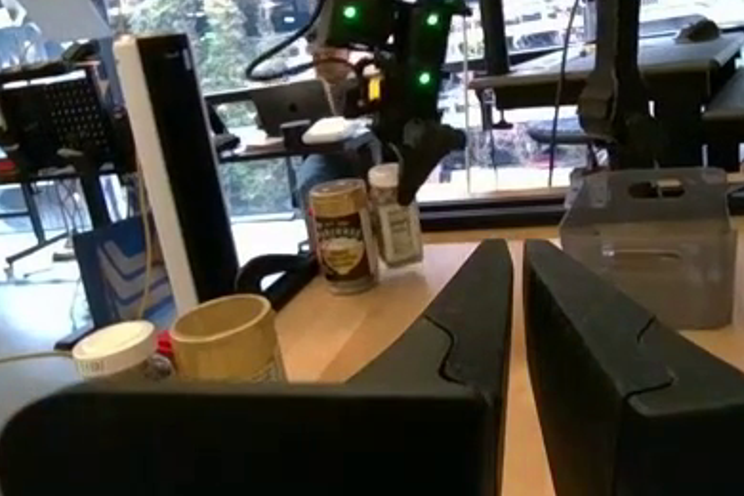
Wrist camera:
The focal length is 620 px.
How much does the wrist need to advance for the fingertips to be even with the tan cylinder at pixel (x=226, y=336) (cm)?
about 19 cm

Going 14 cm along the direction the fingers point: short of the white lid at pixel (x=115, y=348) still? Reply YES or NO.
YES

Is the target, the white lid at pixel (x=115, y=348), left or right of where the fingers are?
left

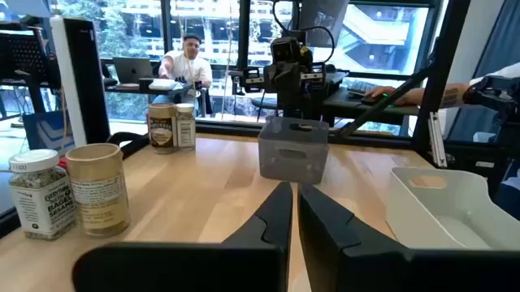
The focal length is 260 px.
How much does the wrist need to advance for the fingertips to be even with the white lid at pixel (x=35, y=161) (cm)?
about 18 cm

Going 12 cm along the direction the fingers point: short of the jar at pixel (x=38, y=181) still? Reply YES or NO.
YES

Is the target, the white lid at pixel (x=35, y=161), left or right of where the fingers are?
left

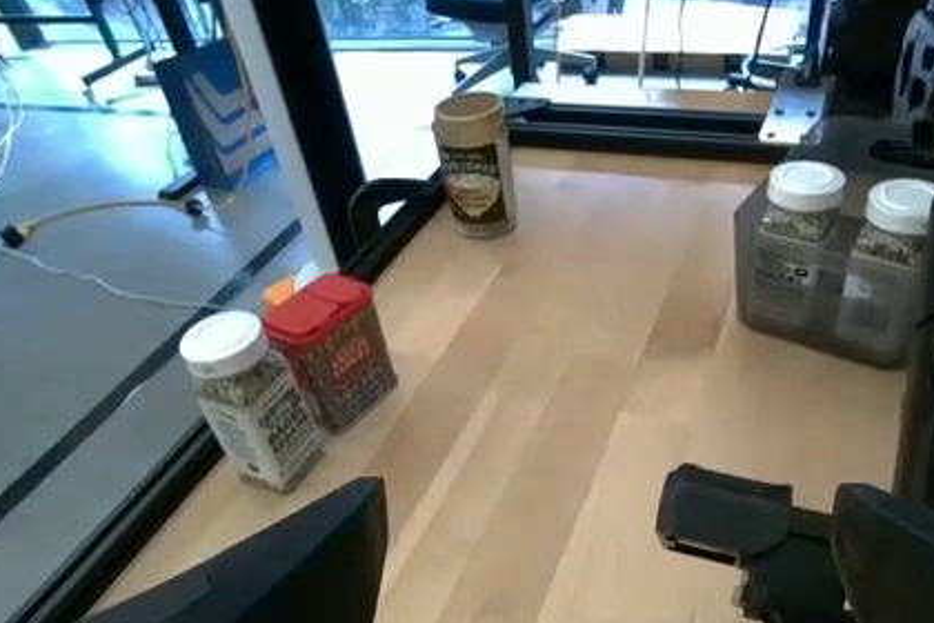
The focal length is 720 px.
How much does the wrist need to advance for the fingertips to be even with the white-lidded jar at pixel (x=245, y=390) (cm)?
about 27 cm

Is the target, the white-lidded jar at pixel (x=245, y=390), left or right of where the fingers are?
left

